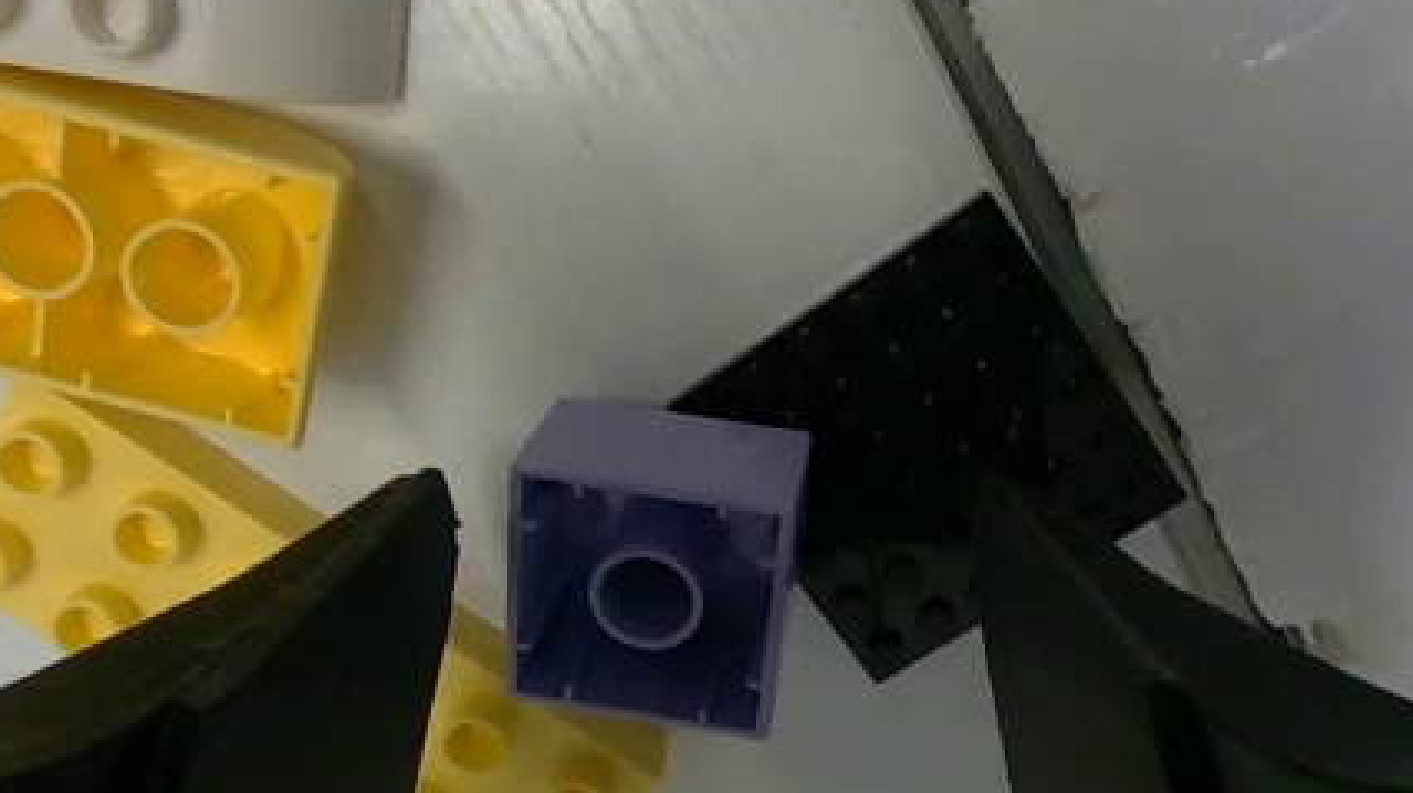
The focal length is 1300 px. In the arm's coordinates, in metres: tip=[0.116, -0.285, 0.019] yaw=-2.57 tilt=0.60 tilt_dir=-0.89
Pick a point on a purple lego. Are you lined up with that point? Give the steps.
Purple lego: pixel (658, 519)
Spot straight below the gripper: (709, 514)
Offset right in the image ≈ -0.006 m
Offset up in the image ≈ 0.000 m
Image right, in the arm's axes = (cos(yaw), sin(yaw)) = (cos(-2.57), sin(-2.57)) = (-0.841, -0.541)
Image up, in the arm's axes = (-sin(yaw), cos(yaw)) = (0.541, -0.841)
Move = offset right · image right + offset up · image up = -0.006 · (-0.841, -0.541) + 0.000 · (0.541, -0.841) = (0.005, 0.003) m
Goal = tip + move = (0.116, -0.285) + (0.005, 0.003) = (0.121, -0.282) m
Distance to move = √(0.005² + 0.003²) = 0.006 m
Lined up (within 0.02 m)? 0.006 < 0.02, so yes
